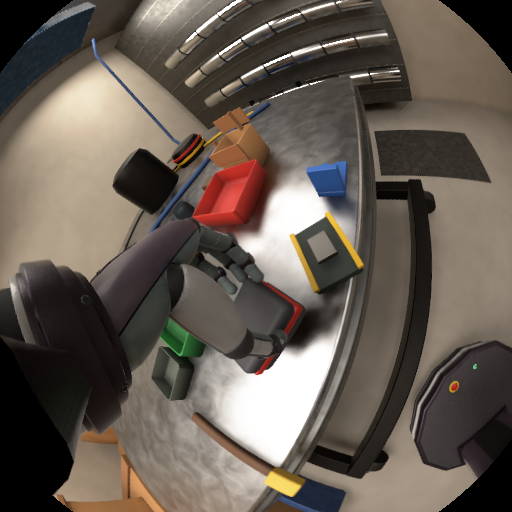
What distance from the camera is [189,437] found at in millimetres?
239

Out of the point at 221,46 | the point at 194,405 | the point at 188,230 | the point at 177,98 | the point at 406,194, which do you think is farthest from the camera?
the point at 177,98

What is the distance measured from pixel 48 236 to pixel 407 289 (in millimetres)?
2741

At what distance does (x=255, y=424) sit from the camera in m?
0.203

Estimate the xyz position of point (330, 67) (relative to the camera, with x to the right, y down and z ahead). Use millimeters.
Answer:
(676, -1711, 1010)

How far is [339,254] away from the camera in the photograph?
233 mm

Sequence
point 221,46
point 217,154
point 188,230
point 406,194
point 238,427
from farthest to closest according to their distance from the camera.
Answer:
point 221,46
point 406,194
point 217,154
point 238,427
point 188,230

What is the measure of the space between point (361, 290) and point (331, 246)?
0.096m

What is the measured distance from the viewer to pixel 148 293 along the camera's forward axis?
61 mm

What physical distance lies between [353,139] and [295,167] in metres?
0.150

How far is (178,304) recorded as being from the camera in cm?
7.6

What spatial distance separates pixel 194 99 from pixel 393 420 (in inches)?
125.76

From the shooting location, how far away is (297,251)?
0.265m

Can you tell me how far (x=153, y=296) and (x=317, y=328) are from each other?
218mm

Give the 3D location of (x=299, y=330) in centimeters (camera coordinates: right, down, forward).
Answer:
(5.9, 10.1, 23.9)

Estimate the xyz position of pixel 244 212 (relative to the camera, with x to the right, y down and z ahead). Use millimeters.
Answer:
(-23, -87, 371)

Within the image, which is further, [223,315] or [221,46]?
[221,46]

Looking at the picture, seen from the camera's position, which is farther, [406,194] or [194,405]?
[406,194]

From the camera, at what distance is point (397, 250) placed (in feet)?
2.939

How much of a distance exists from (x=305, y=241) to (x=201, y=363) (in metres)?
0.284

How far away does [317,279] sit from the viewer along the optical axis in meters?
0.237

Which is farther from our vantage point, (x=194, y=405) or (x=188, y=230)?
(x=194, y=405)

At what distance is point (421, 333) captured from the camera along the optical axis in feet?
1.546
